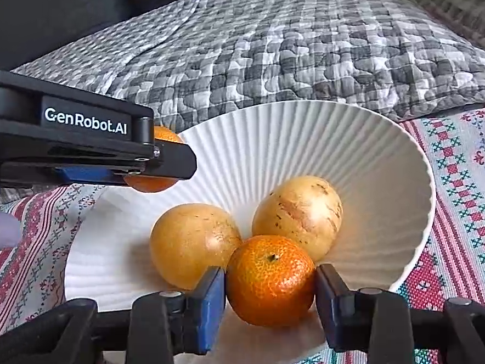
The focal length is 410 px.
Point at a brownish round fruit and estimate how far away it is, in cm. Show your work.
Position in the image: (195, 238)
Edges: (154, 267), (230, 215)
Span in pixels = √((230 - 154)² + (267 - 215)²) = 92 px
True span ≈ 5.0 cm
Distance from the camera = focal length · true span / span in pixels = 410 · 5.0 / 92 = 22.3 cm
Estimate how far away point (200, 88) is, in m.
0.35
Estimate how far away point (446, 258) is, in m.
0.20
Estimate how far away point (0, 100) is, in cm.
9.6
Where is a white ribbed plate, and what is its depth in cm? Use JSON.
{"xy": [246, 151], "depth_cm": 29.0}
